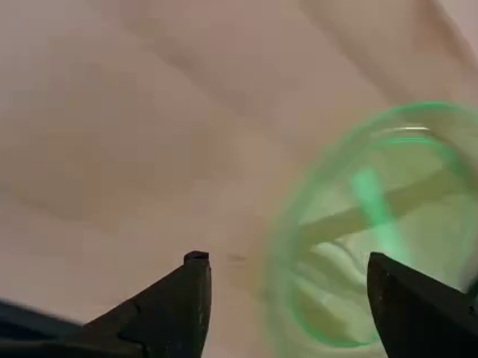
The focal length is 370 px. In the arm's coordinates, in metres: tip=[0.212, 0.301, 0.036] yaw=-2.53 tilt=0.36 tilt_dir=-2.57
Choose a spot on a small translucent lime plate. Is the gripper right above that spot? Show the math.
Small translucent lime plate: at (396, 225)
Spot straight below the gripper: (244, 207)
Error right in the image: about 0.080 m
Error up in the image: about -0.020 m
Image right, in the arm's axes = (cos(yaw), sin(yaw)) = (cos(-2.53), sin(-2.53)) = (-0.819, -0.574)
Image up, in the arm's axes = (-sin(yaw), cos(yaw)) = (0.574, -0.819)
Move = error right * image right + error up * image up = 0.080 * (-0.819, -0.574) + (-0.020) * (0.574, -0.819) = (-0.077, -0.030) m
Goal = tip + move = (0.212, 0.301) + (-0.077, -0.030) = (0.135, 0.271) m
Distance to move = sqrt((-0.077)^2 + (-0.030)^2) = 0.083 m
Lined up (within 0.02 m)? 0.083 >= 0.02, so no
